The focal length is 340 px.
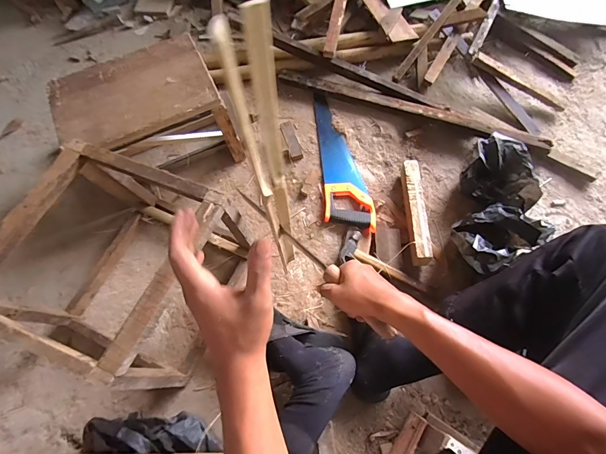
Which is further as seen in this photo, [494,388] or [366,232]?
[366,232]

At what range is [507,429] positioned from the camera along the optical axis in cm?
34.4

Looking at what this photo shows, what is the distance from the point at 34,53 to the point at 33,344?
1.089m

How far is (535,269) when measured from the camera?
18.78 inches

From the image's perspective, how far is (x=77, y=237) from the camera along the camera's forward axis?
36.27 inches

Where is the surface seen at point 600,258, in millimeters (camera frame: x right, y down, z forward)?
(398, 42, 422)

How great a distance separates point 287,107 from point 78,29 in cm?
78.8

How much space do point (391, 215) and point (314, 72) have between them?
18.57 inches

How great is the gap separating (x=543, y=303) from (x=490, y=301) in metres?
0.072

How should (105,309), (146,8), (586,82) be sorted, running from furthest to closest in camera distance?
(146,8)
(586,82)
(105,309)

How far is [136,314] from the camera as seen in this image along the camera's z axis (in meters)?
0.499

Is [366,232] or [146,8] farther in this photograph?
[146,8]

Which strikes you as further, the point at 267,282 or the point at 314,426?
the point at 314,426

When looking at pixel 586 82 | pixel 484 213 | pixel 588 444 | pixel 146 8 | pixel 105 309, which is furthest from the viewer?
pixel 146 8

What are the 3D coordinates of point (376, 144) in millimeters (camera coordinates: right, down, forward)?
(201, -221, 898)

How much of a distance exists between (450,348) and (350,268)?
0.163m

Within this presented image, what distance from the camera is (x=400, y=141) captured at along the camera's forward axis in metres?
0.903

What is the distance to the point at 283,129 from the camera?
0.910m

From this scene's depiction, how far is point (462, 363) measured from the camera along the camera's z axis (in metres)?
0.369

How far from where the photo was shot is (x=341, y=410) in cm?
67.4

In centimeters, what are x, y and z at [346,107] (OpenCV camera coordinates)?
(12.7, -33.4, 93.8)

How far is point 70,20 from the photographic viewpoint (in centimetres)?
119.1

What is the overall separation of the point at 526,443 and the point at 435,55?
93.3cm
